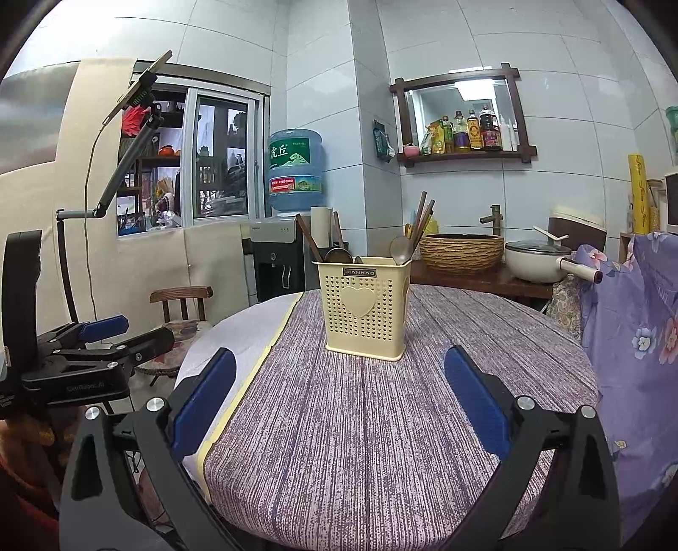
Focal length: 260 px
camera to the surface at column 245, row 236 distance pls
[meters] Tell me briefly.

Around 1.208 meters.

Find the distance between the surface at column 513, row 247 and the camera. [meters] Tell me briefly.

0.776 meters.

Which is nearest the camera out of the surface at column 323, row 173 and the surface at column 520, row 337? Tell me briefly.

Closer: the surface at column 520, row 337

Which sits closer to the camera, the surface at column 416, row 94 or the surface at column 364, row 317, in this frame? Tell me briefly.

the surface at column 364, row 317

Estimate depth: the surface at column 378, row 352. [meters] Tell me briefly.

Maybe 0.402 meters.

